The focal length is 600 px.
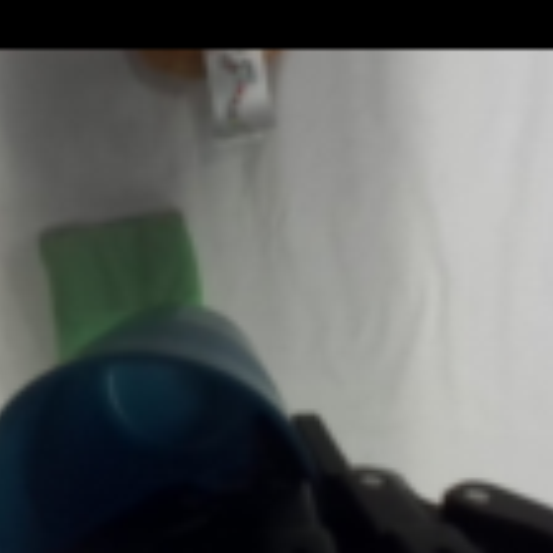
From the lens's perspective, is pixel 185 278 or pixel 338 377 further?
pixel 338 377

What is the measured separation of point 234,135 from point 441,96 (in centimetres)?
15.6

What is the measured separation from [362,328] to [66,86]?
0.224m

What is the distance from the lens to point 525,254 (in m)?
0.416

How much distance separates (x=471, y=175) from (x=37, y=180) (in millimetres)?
258

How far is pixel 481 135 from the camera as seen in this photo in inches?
15.63

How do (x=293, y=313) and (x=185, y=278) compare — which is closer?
(x=185, y=278)

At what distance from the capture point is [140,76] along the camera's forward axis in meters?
0.334

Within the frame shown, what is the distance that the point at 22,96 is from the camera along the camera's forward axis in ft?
1.041

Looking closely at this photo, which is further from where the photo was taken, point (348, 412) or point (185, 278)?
point (348, 412)

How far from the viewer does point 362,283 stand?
0.387m

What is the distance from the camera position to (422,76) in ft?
1.251

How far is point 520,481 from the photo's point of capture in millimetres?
440

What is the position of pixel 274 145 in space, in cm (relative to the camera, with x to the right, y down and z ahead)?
(-0.3, -7.4, 36.1)

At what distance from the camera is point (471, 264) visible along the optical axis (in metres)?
0.406

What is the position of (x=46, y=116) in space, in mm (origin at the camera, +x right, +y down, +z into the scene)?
(-123, -86, 322)

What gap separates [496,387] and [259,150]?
0.226m

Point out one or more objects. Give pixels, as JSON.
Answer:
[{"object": "blue cup", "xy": [125, 456]}]
